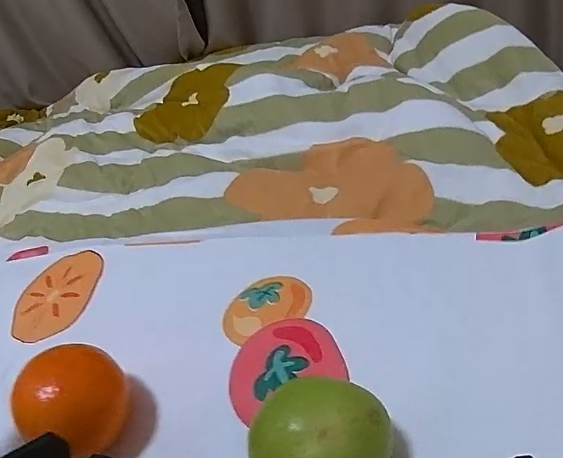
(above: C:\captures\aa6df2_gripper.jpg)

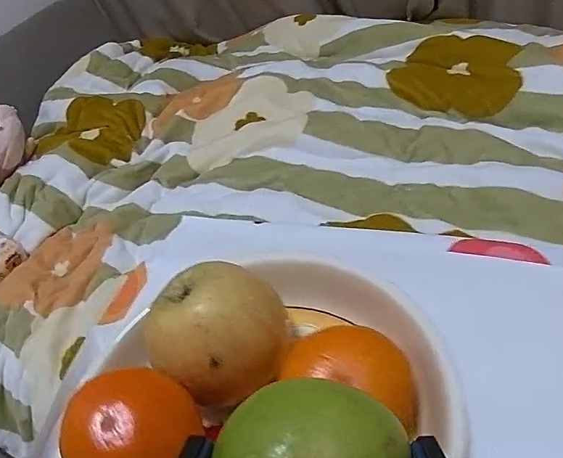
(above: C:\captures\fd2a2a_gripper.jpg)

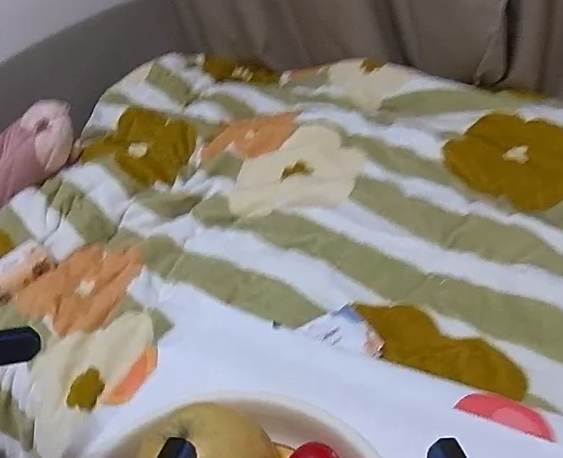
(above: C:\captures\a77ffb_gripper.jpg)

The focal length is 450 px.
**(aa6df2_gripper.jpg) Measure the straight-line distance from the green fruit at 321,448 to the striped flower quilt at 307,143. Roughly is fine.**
586 mm

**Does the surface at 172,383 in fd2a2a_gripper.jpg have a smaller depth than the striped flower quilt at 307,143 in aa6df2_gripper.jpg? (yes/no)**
yes

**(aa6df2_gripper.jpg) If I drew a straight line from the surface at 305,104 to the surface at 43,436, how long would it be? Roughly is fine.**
664 mm

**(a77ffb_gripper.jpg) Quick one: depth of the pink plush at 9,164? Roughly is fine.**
846 mm

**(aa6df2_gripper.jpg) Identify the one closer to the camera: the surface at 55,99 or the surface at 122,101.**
the surface at 122,101

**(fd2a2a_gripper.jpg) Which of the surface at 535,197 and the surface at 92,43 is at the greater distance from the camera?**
the surface at 92,43

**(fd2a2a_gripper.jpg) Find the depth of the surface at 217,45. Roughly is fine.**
1354 mm

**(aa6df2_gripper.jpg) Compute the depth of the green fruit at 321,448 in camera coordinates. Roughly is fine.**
126 mm

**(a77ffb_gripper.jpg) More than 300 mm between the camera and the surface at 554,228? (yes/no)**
yes

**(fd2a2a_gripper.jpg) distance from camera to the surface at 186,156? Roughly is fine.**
820 mm

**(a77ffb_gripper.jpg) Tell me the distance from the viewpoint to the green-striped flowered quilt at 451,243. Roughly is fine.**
611 mm

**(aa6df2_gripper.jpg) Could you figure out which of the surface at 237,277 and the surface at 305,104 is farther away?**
the surface at 305,104

